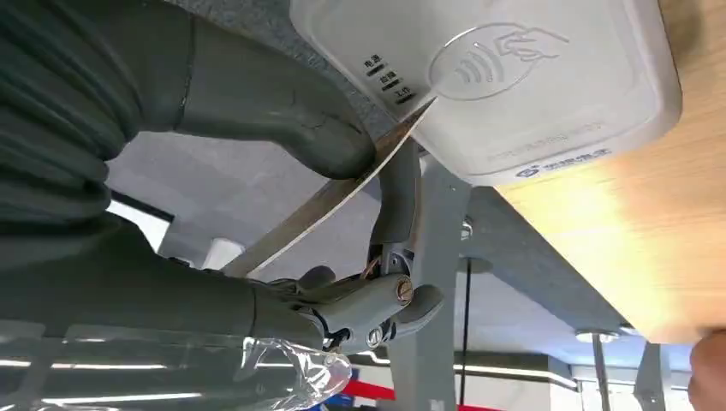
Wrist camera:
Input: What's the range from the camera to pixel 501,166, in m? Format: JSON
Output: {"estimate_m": 0.163}
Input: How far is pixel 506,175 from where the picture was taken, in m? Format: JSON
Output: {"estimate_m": 0.167}
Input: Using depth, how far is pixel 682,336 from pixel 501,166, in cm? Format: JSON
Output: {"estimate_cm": 44.7}
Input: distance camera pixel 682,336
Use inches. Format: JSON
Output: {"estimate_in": 17.0}
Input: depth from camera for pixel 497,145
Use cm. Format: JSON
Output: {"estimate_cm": 15.1}
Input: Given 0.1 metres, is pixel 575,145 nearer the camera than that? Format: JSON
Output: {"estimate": false}
